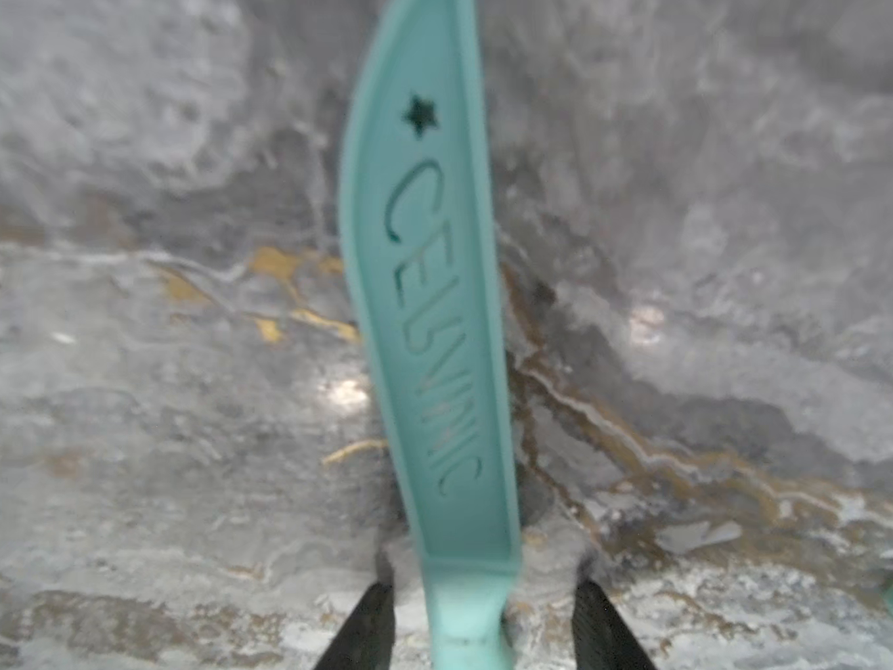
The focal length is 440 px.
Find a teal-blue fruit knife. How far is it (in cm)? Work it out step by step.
Location: (431, 329)
Edge pixels: (373, 375), (505, 363)
Size in the image = sqrt((505 - 373)^2 + (375 - 363)^2) = 133 px
True size: about 2.0 cm
Distance from the camera = focal length * true size / size in the image = 440 * 2.0 / 133 = 6.6 cm
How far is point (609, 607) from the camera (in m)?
0.084
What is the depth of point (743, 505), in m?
0.083
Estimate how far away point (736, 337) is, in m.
0.066
